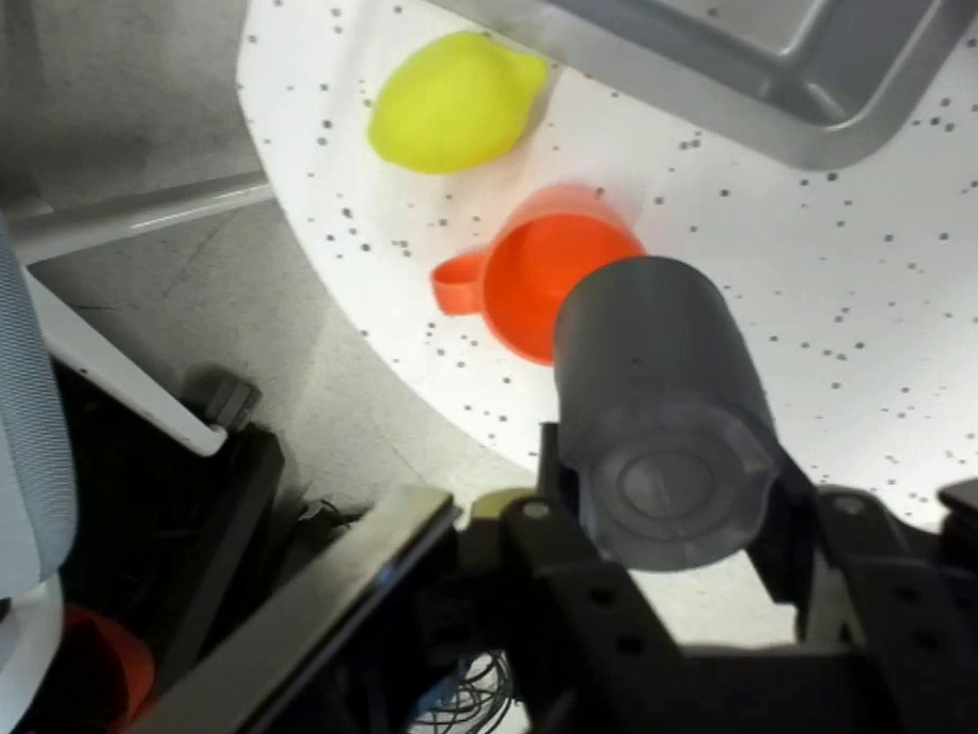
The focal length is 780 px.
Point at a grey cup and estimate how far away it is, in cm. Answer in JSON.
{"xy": [662, 342], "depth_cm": 15.6}
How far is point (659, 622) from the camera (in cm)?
9.1
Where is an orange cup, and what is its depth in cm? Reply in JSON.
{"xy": [540, 266], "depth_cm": 29.0}
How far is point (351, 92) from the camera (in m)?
0.263
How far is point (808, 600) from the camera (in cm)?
13.0
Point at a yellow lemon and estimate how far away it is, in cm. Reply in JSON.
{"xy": [456, 104], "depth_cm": 23.1}
